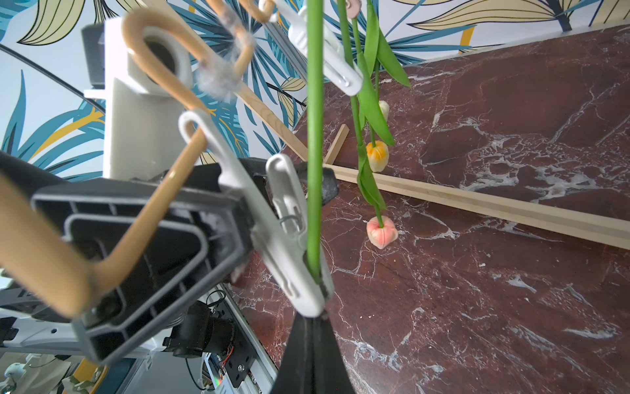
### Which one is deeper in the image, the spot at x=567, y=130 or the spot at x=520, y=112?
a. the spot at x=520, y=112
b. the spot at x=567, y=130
a

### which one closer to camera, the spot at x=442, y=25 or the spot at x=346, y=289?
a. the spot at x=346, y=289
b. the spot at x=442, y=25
a

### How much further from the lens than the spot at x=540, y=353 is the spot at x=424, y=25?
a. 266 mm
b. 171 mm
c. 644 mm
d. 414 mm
a

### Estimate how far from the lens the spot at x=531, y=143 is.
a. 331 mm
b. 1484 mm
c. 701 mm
a

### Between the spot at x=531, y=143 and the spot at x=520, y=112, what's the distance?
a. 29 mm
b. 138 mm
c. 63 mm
c

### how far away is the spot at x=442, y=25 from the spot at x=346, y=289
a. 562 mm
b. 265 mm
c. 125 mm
a

